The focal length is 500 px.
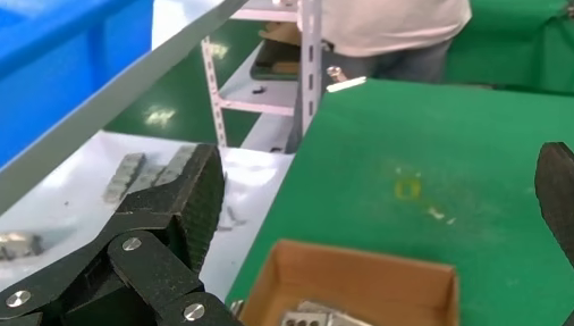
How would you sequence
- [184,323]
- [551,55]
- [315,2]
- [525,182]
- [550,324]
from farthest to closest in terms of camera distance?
[551,55], [315,2], [525,182], [550,324], [184,323]

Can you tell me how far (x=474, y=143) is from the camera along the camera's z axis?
2.310 ft

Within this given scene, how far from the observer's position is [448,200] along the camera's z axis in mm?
610

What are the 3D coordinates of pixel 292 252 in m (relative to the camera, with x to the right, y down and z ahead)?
(0.007, 0.088, 0.499)

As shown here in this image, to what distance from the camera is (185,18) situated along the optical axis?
1.243 feet

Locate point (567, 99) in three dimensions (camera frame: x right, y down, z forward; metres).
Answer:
(0.477, -0.107, 0.782)

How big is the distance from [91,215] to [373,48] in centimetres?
67.4

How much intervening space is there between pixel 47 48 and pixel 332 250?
32.2 cm

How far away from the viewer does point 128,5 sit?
0.291 metres

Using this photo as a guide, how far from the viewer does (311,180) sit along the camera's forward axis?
661 mm

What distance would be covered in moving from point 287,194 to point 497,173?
0.936 ft

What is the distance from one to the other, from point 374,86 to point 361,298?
0.458m

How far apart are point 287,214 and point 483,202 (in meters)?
0.246

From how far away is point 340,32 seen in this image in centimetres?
109.6

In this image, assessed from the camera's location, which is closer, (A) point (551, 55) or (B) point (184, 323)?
(B) point (184, 323)

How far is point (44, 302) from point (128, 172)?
80.3 cm

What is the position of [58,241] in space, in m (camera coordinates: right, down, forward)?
(-0.333, 0.113, 0.779)

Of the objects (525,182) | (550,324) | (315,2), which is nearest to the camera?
(550,324)

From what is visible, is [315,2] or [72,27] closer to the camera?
[72,27]

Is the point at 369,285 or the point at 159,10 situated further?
the point at 369,285

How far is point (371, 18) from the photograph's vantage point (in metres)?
1.054

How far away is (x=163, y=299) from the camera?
95mm

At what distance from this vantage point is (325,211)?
23.92 inches
